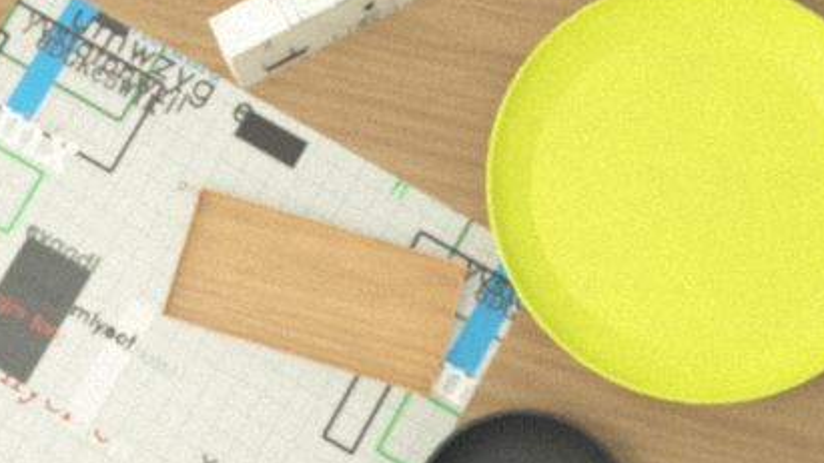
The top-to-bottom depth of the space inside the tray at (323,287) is 9 mm.
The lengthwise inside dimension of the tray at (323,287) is 172 mm.
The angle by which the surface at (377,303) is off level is 0°.
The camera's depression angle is 84°.
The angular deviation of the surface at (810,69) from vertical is 59°.
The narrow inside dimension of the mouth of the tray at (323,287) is 82 mm.
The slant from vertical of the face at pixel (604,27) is 53°.
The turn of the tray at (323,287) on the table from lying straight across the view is 16°.
